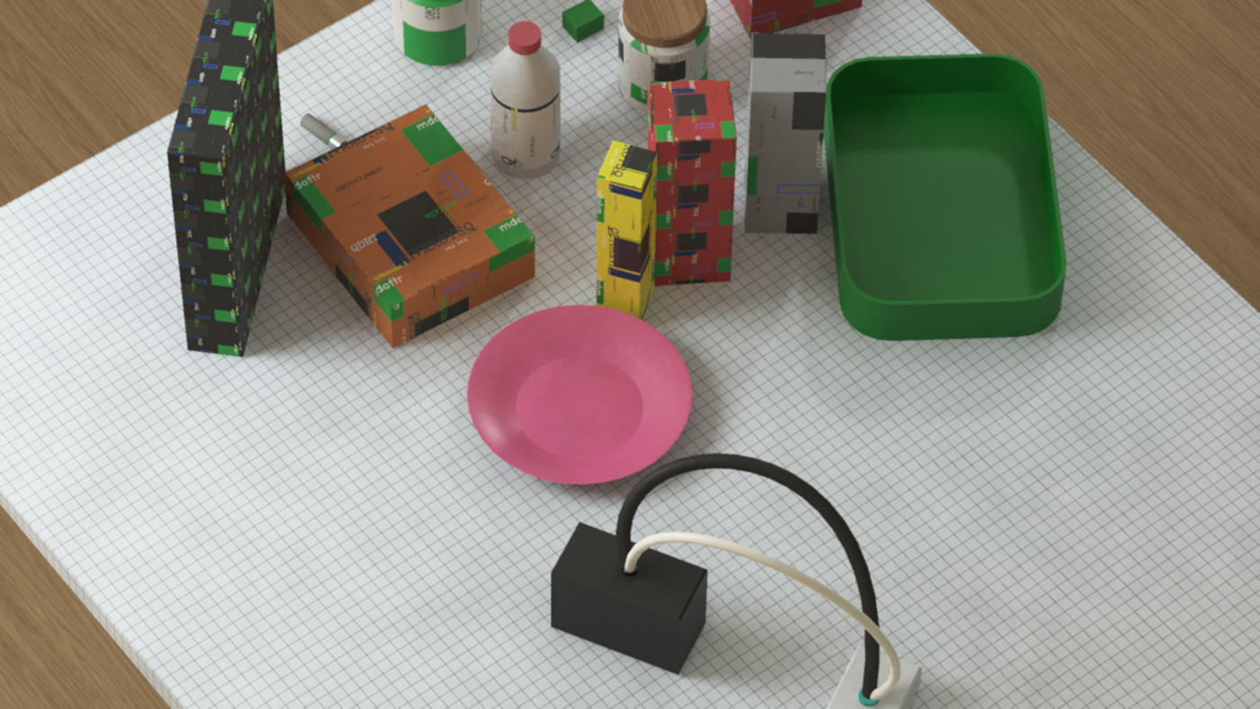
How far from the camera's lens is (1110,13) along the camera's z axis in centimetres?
557.6

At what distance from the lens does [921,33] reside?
4529 millimetres

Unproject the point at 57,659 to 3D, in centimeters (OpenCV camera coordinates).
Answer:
(-60.5, 32.3, 500.5)

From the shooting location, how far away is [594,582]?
403.3cm

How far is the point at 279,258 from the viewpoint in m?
4.354

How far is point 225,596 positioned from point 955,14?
1734 millimetres

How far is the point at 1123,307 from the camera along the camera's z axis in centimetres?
433.0

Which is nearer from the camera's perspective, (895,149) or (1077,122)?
(895,149)

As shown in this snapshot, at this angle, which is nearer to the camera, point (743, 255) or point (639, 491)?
point (639, 491)

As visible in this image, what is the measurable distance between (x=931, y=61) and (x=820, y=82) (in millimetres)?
247

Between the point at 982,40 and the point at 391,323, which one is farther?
the point at 982,40

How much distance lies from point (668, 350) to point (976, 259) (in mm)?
310

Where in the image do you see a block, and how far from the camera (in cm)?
[582,20], 450.6 cm

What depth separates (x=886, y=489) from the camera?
4202 mm

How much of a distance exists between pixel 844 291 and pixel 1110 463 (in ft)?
0.948

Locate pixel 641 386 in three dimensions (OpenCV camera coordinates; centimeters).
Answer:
(1.0, 2.9, 426.2)

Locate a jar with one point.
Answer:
(661,45)

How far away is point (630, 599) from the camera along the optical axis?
402.3cm

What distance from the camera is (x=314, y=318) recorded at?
4312 mm
